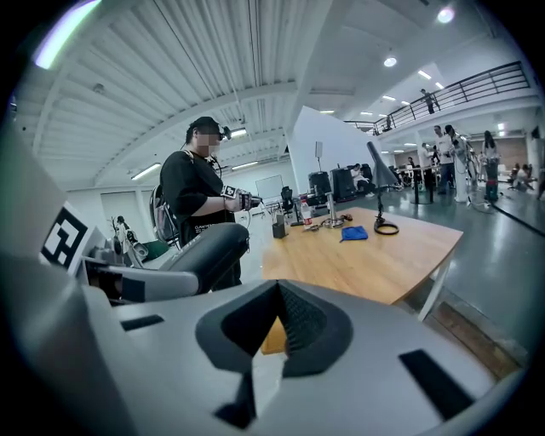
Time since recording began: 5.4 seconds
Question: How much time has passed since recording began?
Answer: 5.4 seconds

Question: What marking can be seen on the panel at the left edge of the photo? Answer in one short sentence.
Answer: It has a black and white square marker pattern.

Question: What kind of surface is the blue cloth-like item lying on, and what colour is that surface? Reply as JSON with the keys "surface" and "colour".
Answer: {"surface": "table", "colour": "light brown"}

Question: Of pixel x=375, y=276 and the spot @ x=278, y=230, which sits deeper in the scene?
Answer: spot @ x=278, y=230

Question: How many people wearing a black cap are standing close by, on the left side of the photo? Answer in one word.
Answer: One

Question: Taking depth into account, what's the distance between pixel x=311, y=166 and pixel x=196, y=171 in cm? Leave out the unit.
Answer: 365

